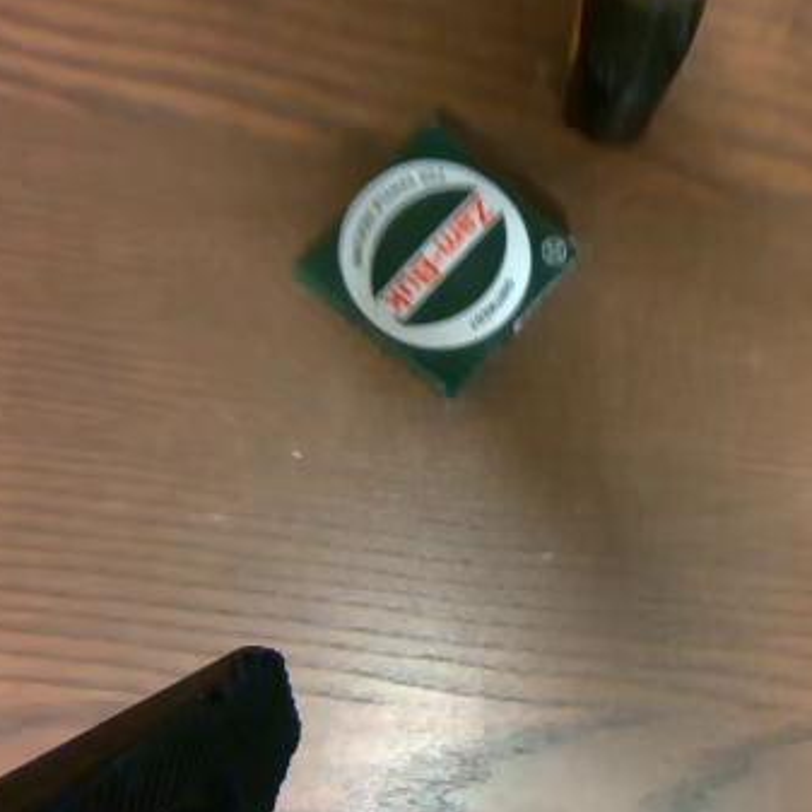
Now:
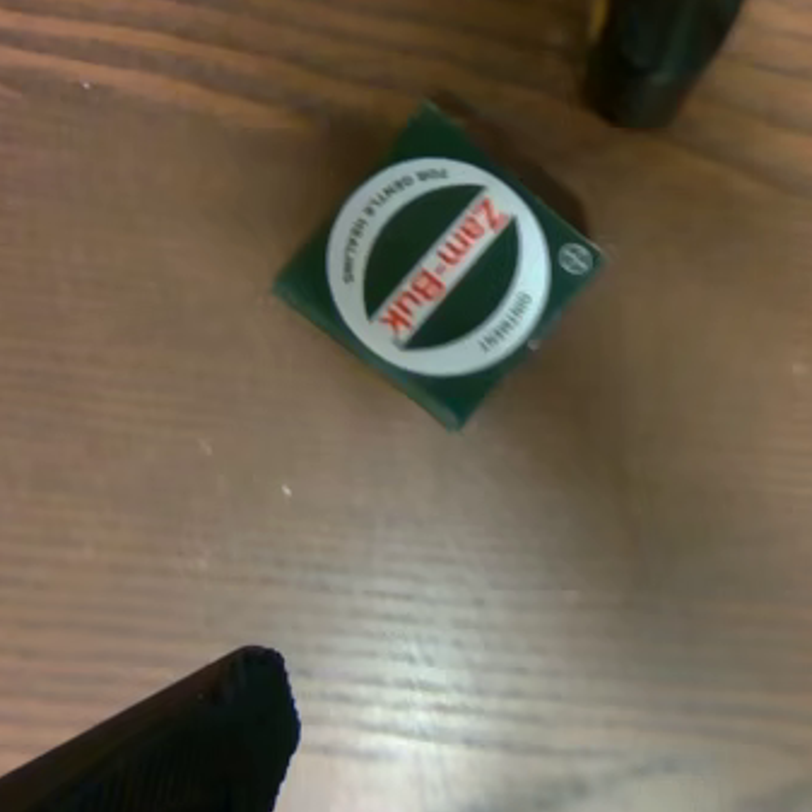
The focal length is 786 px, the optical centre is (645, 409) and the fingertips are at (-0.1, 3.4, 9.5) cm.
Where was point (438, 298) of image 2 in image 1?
[434, 281]
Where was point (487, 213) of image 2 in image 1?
[478, 209]
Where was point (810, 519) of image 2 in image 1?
[767, 493]
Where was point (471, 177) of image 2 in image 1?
[465, 177]
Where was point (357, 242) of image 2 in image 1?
[366, 232]
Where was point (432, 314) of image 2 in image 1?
[429, 295]
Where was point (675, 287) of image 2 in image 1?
[644, 281]
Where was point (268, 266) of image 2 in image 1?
[288, 253]
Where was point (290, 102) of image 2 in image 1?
[311, 117]
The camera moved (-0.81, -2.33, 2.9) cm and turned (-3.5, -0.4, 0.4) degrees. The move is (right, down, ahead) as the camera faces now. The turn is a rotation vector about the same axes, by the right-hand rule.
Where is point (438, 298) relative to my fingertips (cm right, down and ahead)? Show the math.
In image 1: (434, 281)
Lens distortion: small
Corrected for the turn = (434, 281) rotated by (3.5, 0.4, -0.4) degrees = (436, 233)
Disparity in y = 233 - 298 = -65 px
Pixels from centre = 233 - 409 = -176 px
Depth = (focal length * move down - pixels from centre * move ahead) / disparity = (786 * (-2.33) - (-176) * 2.9) / (-65) = (-1831.38 - (-510.4)) / (-65) = -1320.98 / (-65) = 20.3 cm
Right of the camera = (x - centre x) * depth / focal length = (438 - 645) * 20.3 / 786 = -5.3 cm
Down from the camera = (y - centre y) * depth / focal length = (298 - 409) * 20.3 / 786 = -2.9 cm
From the fingertips = (right, down, depth) - fingertips = (-5.3, -2.9, 20.3) - (-0.1, 3.4, 9.5) = (-5.2, -6.3, 10.8) cm
Between the fingers? no
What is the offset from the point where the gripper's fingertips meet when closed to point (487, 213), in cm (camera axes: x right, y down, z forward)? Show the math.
In image 1: (478, 209)
Lens distortion: small
Corrected for the turn = (478, 209) rotated by (3.5, 0.4, -0.4) degrees = (479, 159)
Disparity in y = 159 - 213 = -54 px
Pixels from centre = 159 - 409 = -250 px
Depth = (focal length * move down - pixels from centre * move ahead) / disparity = (786 * (-2.33) - (-250) * 2.9) / (-54) = (-1831.38 - (-725)) / (-54) = -1106.38 / (-54) = 20.5 cm
Right of the camera = (x - centre x) * depth / focal length = (487 - 645) * 20.5 / 786 = -4.1 cm
Down from the camera = (y - centre y) * depth / focal length = (213 - 409) * 20.5 / 786 = -5.1 cm
From the fingertips = (right, down, depth) - fingertips = (-4.1, -5.1, 20.5) - (-0.1, 3.4, 9.5) = (-4.0, -8.5, 11.0) cm
Between the fingers? no
